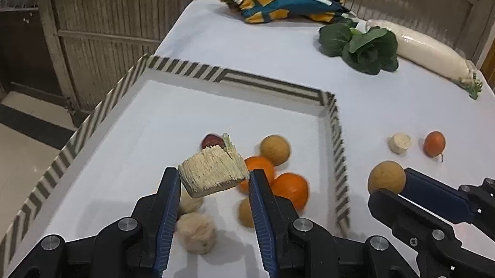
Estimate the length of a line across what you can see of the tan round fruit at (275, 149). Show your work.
Physical size ≈ 2.7 cm
Edge pixels: (263, 139), (287, 158)
Size in the image = √((287 − 263)² + (158 − 139)²) = 31 px
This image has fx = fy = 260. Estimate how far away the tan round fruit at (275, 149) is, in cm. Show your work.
Depth = focal length × physical size / size in the image = 260 × 2.7 / 31 = 22.6 cm
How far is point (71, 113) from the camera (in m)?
1.211
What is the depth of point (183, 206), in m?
0.173
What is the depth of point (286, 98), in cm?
28.1
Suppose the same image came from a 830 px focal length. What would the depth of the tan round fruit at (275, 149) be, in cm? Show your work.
Depth = focal length × physical size / size in the image = 830 × 2.7 / 31 = 72.3 cm
